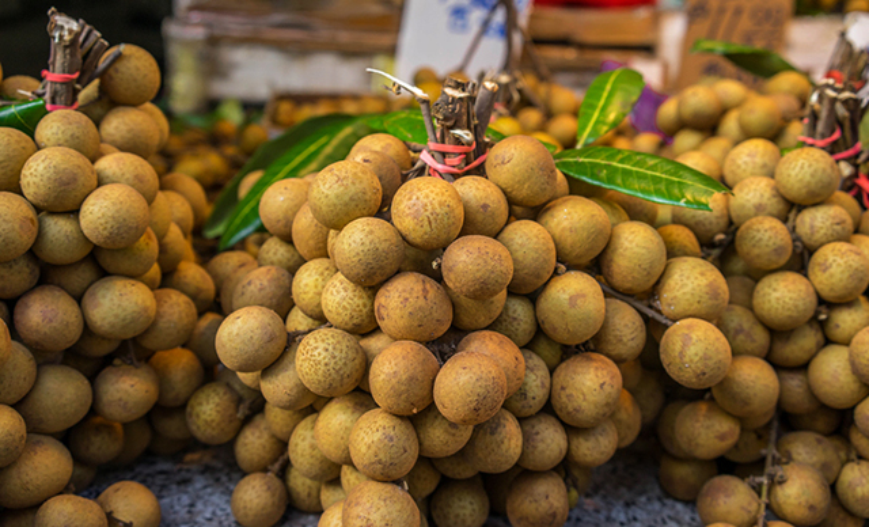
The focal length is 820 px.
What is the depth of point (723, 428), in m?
0.316
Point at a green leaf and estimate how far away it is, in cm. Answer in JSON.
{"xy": [640, 175], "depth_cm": 32.1}
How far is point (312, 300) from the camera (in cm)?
29.4
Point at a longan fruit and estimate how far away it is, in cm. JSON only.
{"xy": [413, 307], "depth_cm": 26.3}
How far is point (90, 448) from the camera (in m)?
0.316
